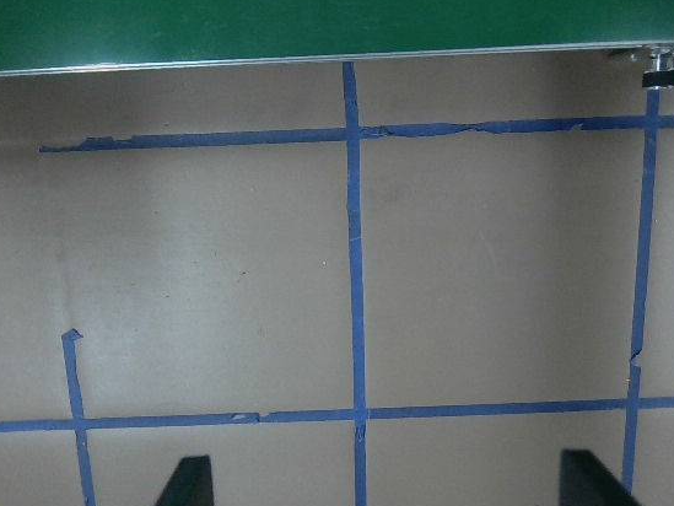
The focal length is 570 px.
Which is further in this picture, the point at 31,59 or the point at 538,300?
the point at 538,300

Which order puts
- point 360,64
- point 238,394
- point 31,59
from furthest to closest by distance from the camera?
1. point 238,394
2. point 360,64
3. point 31,59

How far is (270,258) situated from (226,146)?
0.097m

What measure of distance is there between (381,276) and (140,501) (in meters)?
0.301

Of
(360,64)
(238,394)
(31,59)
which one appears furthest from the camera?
(238,394)

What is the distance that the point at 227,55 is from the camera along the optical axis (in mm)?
373

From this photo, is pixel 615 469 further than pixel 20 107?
Yes

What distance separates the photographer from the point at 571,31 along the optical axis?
370mm

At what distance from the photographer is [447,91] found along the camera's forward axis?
1.471ft

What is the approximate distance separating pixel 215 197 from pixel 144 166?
0.202 feet

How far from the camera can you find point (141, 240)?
47.1 centimetres

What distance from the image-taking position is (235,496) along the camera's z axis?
1.687 ft

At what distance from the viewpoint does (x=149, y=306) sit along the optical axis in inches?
18.97

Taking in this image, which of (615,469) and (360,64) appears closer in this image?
(360,64)

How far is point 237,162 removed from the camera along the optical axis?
1.507 feet

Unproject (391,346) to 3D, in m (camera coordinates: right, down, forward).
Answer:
(0.046, 0.081, 0.488)

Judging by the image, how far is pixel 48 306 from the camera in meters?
0.482

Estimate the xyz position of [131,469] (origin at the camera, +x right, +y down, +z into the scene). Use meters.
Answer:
(-0.184, 0.195, 0.510)

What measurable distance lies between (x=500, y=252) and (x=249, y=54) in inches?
9.94

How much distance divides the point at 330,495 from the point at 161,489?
0.153m

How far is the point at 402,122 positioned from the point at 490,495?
342 millimetres

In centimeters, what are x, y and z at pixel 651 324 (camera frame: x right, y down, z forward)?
(26.9, 6.2, 48.3)

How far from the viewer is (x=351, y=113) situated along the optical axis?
45.2cm
